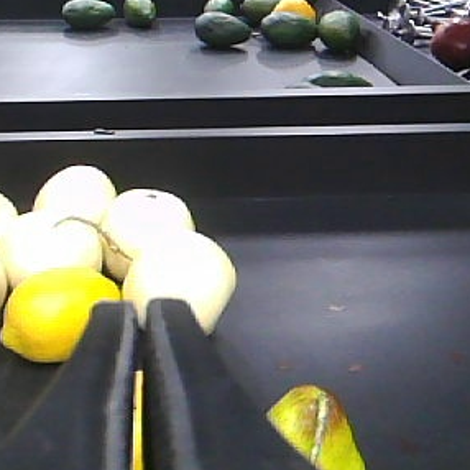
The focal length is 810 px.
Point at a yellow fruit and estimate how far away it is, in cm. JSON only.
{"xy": [48, 306], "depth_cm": 56.6}
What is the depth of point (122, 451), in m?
0.079
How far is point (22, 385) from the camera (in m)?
0.569
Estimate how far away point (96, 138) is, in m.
0.819
